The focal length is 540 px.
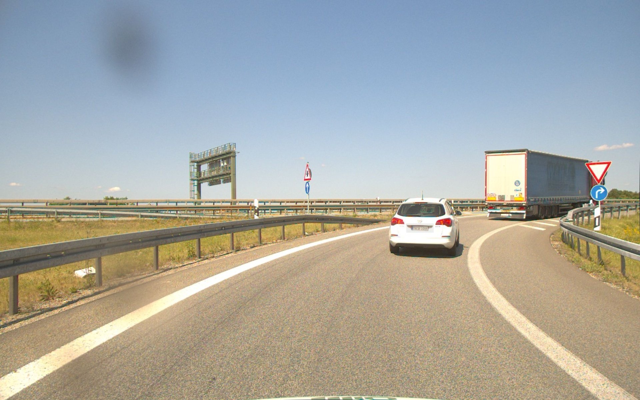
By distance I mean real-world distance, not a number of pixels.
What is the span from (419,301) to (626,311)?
2879 millimetres

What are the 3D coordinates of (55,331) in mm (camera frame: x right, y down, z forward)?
(-2794, 1324, 5569)

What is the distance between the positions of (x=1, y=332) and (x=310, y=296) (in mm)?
3948

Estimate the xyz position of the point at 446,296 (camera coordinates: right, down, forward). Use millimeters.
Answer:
(1863, 1460, 8295)

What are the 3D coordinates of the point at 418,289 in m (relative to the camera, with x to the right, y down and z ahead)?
(1.54, 1.45, 8.88)

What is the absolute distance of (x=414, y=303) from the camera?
25.2ft

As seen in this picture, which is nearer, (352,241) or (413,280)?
(413,280)

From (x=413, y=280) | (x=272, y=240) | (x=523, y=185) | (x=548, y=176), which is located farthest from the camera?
(x=548, y=176)

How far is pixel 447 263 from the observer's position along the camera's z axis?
12464 mm

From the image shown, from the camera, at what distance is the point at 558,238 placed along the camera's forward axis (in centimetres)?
2001

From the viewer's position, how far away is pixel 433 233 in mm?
13316

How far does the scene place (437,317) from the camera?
687cm

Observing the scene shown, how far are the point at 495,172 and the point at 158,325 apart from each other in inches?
1147

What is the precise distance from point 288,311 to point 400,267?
4955 millimetres

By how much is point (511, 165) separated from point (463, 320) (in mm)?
26839

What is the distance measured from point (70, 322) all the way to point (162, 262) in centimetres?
538

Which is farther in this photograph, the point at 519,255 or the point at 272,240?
the point at 272,240

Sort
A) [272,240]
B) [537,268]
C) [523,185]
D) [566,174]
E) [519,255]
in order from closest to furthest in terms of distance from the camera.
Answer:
[537,268], [519,255], [272,240], [523,185], [566,174]

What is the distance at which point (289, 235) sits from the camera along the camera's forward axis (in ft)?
60.2

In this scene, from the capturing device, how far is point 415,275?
10.3 metres

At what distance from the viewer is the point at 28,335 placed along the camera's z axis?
5424 millimetres

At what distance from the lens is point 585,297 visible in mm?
8478

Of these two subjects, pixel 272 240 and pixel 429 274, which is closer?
pixel 429 274
